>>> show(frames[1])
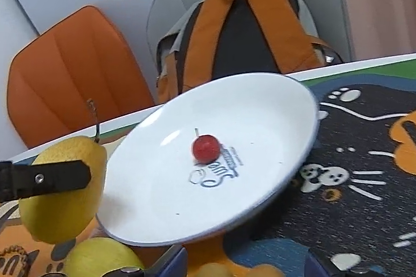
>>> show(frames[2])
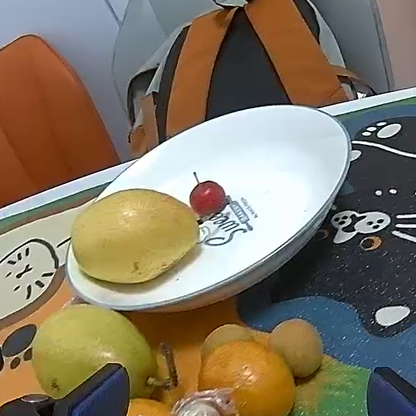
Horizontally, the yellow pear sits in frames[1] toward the left.
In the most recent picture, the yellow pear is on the left.
